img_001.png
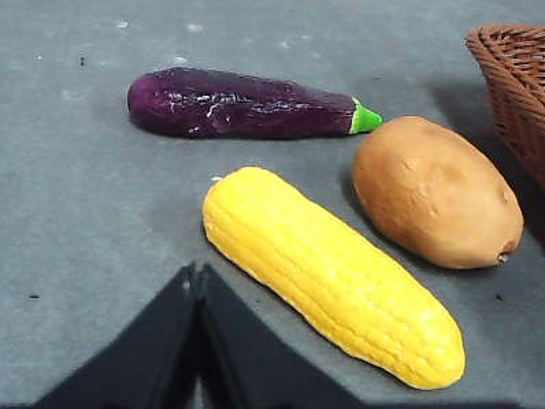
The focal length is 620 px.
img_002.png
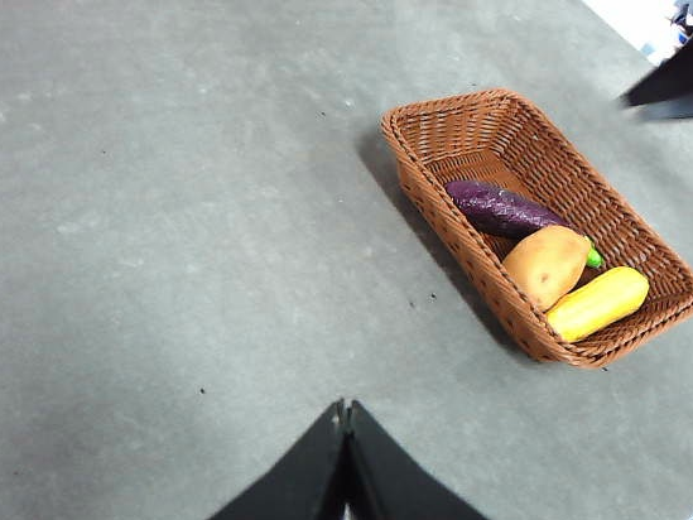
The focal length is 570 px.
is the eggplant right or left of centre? right
